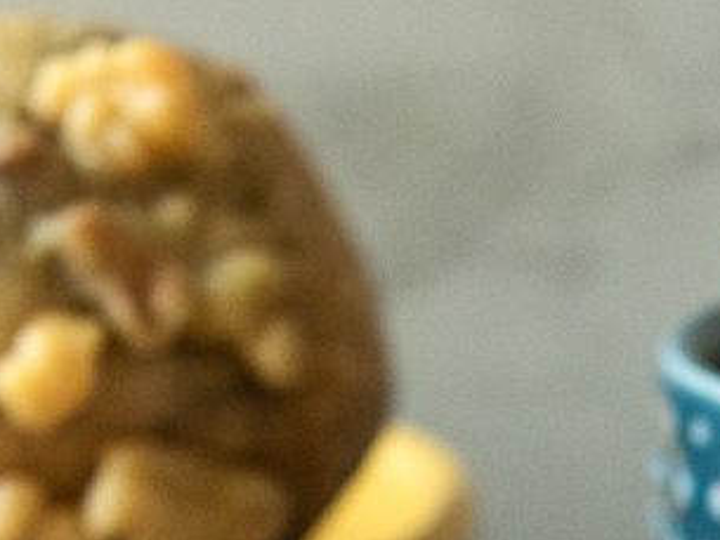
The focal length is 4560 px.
### The walnut piece at (x=180, y=510) is how far from the camera?
Options: 6.8 inches | 18.3 inches | 30.1 inches | 11.1 inches
18.3 inches

